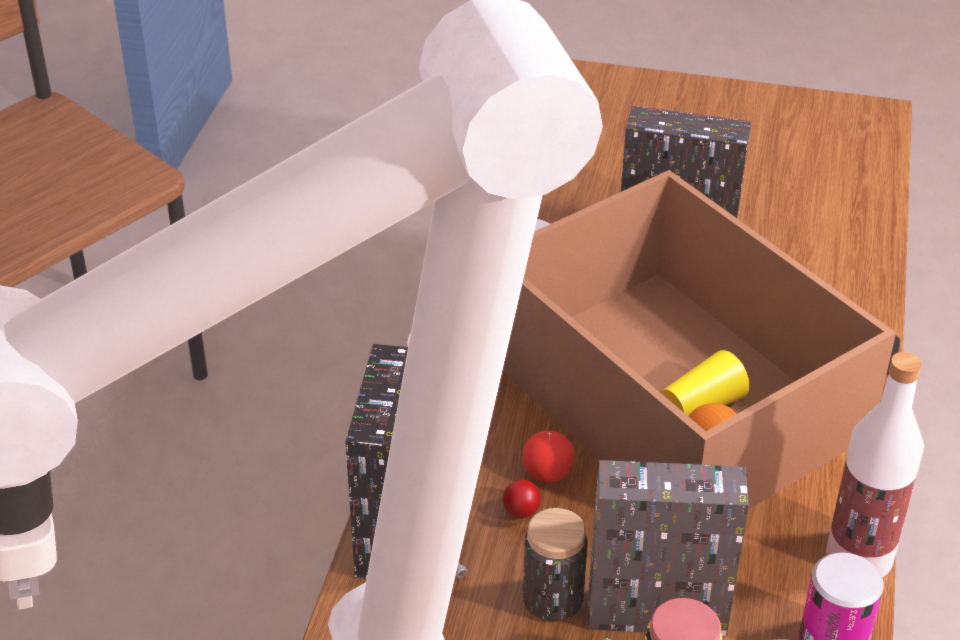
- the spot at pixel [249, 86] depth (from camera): 3.85 m
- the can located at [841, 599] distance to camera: 1.66 m
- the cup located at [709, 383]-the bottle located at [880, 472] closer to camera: The bottle
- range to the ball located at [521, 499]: 1.86 m
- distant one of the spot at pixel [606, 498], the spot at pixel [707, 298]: The spot at pixel [707, 298]
